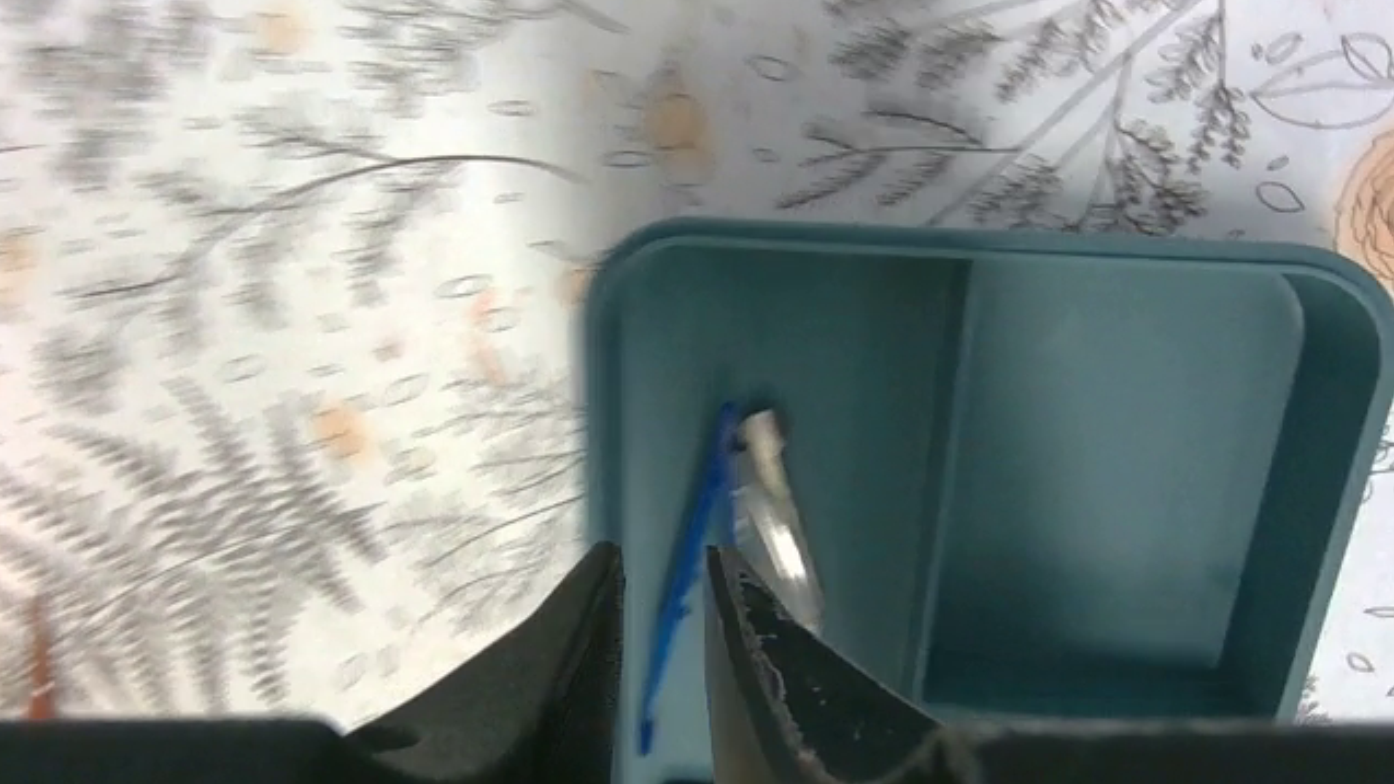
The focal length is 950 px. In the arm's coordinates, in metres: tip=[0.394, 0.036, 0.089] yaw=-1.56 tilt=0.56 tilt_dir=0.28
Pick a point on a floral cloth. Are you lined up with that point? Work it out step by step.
Floral cloth: at (198, 174)
Spot straight below the gripper: (722, 414)
Offset right in the image: about -0.128 m
Offset up in the image: about 0.054 m
Image right, in the arm's axes = (cos(yaw), sin(yaw)) = (cos(-1.56), sin(-1.56)) = (0.011, -1.000)
Image up, in the arm's axes = (-sin(yaw), cos(yaw)) = (1.000, 0.011)
Move = offset right * image right + offset up * image up = -0.128 * (0.011, -1.000) + 0.054 * (1.000, 0.011) = (0.053, 0.129) m
Goal = tip + move = (0.394, 0.036) + (0.053, 0.129) = (0.447, 0.165) m
Length of the move = sqrt(0.053^2 + 0.129^2) = 0.139 m
Lined up (within 0.02 m)? 0.139 >= 0.02, so no
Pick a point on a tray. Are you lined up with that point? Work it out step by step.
Tray: at (1079, 410)
Spot straight below the gripper: (722, 414)
Offset right in the image: about 0.080 m
Offset up in the image: about 0.004 m
Image right, in the arm's axes = (cos(yaw), sin(yaw)) = (cos(-1.56), sin(-1.56)) = (0.011, -1.000)
Image up, in the arm's axes = (-sin(yaw), cos(yaw)) = (1.000, 0.011)
Move = offset right * image right + offset up * image up = 0.080 * (0.011, -1.000) + 0.004 * (1.000, 0.011) = (0.005, -0.080) m
Goal = tip + move = (0.394, 0.036) + (0.005, -0.080) = (0.399, -0.044) m
Length of the move = sqrt(0.005^2 + (-0.080)^2) = 0.080 m
Lined up (within 0.02 m)? 0.080 >= 0.02, so no
